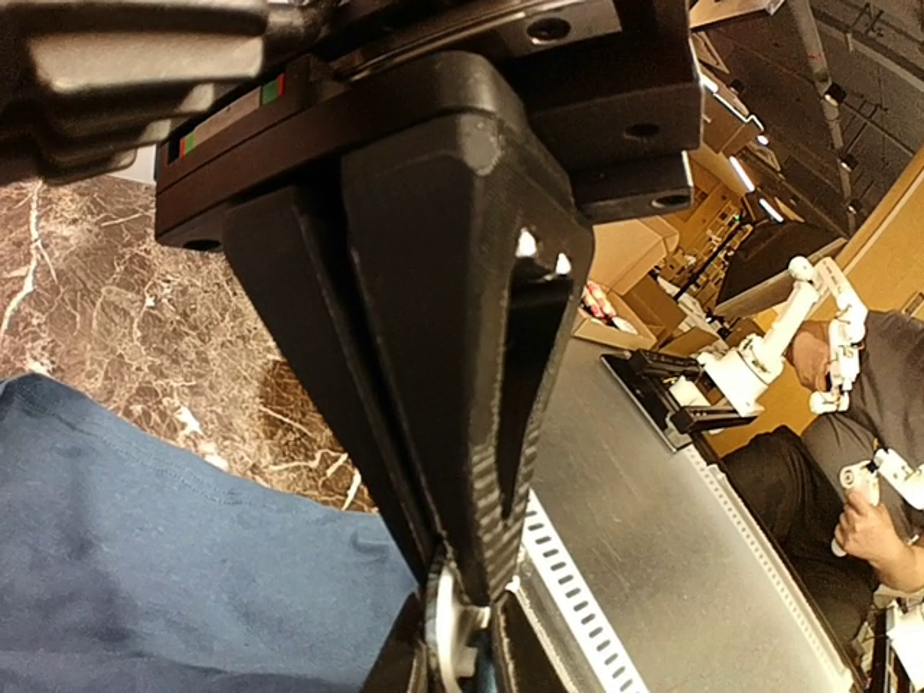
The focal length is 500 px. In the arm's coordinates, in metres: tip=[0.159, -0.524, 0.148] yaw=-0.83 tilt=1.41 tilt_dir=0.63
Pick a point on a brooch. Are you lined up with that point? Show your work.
Brooch: at (446, 634)
Where the gripper would land if lowered straight down: (461, 610)
Error right in the image ≈ -0.011 m
Error up in the image ≈ -0.013 m
Image right, in the arm's axes = (cos(yaw), sin(yaw)) = (cos(-0.83), sin(-0.83)) = (0.675, -0.738)
Image up, in the arm's axes = (-sin(yaw), cos(yaw)) = (0.738, 0.675)
Move = error right * image right + error up * image up = -0.011 * (0.675, -0.738) + (-0.013) * (0.738, 0.675) = (-0.017, -0.001) m
New position = tip + move = (0.159, -0.524) + (-0.017, -0.001) = (0.142, -0.525) m
Distance to move = sqrt((-0.017)^2 + (-0.001)^2) = 0.017 m
Lined up (within 0.02 m)? 0.017 < 0.02, so yes
